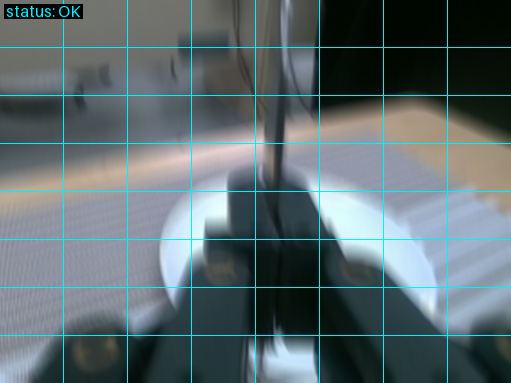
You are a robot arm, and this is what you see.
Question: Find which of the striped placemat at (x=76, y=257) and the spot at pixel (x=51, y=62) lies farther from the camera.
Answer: Of the striped placemat at (x=76, y=257) and the spot at pixel (x=51, y=62), the camera is farther from the spot at pixel (x=51, y=62).

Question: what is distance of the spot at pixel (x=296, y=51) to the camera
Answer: The camera is separated from the spot at pixel (x=296, y=51) by 170.9 centimetres.

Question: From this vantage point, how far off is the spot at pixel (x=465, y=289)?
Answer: The estimated depth of the spot at pixel (x=465, y=289) from the camera is 31.1 centimetres.

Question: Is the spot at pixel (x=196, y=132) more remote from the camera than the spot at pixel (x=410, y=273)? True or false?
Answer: true

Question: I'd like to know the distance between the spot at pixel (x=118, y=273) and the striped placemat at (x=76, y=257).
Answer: A straight line from the spot at pixel (x=118, y=273) to the striped placemat at (x=76, y=257) would be 3.8 centimetres long.

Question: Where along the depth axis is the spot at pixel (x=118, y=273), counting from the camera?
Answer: The camera is separated from the spot at pixel (x=118, y=273) by 28.5 centimetres.

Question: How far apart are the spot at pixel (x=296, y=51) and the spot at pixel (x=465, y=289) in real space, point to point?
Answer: The actual distance between the spot at pixel (x=296, y=51) and the spot at pixel (x=465, y=289) is close to 155.6 centimetres.

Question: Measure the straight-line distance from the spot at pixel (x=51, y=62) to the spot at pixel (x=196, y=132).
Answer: The actual distance between the spot at pixel (x=51, y=62) and the spot at pixel (x=196, y=132) is close to 64.2 centimetres.

